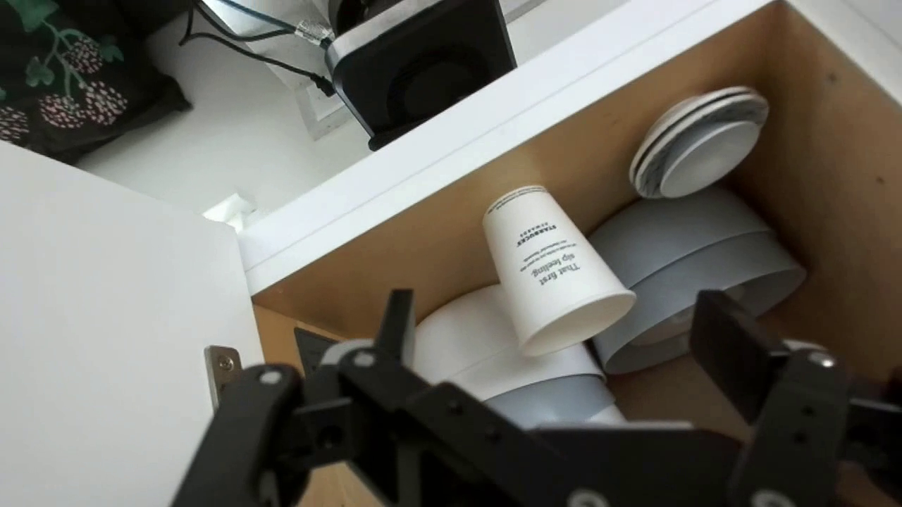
Prompt: How wide does the white paper cup near column 557, row 274 measure, in cm?
Response: About 6.5 cm across.

Prompt: What would a ruler say the white paper cup near column 557, row 274 is, lengthwise, in cm?
Response: I'd put the white paper cup near column 557, row 274 at 11.2 cm.

Prompt: Along the viewing direction, how far away is the white paper cup near column 557, row 274, in cm?
Response: Depth: 31.9 cm.

